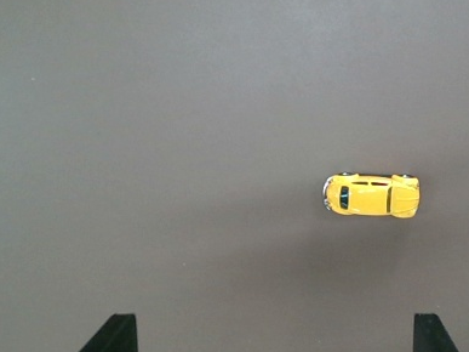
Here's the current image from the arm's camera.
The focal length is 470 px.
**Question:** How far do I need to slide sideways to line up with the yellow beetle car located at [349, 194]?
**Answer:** 5.8cm to the right.

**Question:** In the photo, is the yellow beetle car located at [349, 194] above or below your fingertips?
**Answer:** Above.

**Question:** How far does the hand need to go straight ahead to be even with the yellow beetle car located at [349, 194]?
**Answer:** About 36.1cm.

